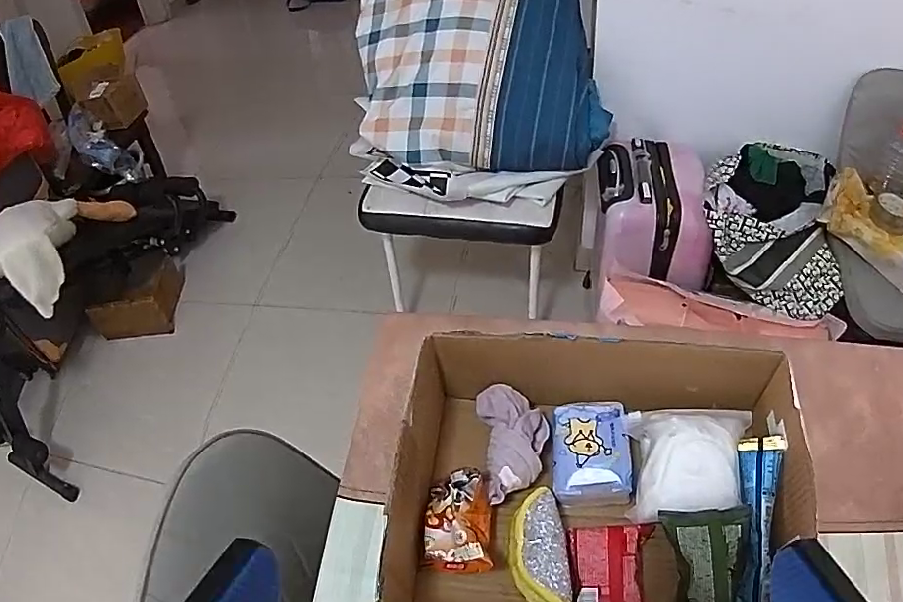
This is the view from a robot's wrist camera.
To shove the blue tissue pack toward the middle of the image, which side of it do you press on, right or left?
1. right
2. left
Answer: 1. right
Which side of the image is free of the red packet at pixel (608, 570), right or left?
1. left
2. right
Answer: 1. left
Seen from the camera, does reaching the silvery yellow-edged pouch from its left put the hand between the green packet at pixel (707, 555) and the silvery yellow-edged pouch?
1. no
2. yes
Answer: 1. no
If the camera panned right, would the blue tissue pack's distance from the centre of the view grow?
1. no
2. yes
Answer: 1. no
